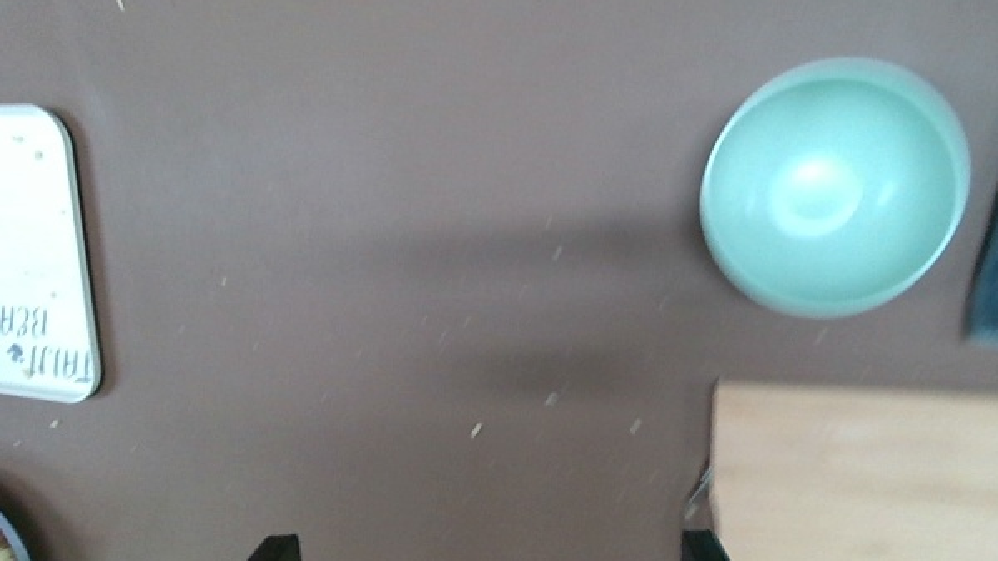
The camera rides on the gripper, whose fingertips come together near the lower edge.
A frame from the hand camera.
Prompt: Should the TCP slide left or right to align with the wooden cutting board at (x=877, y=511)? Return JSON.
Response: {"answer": "right"}

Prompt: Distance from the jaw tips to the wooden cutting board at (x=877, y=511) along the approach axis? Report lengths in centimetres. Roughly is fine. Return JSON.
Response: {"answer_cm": 23}

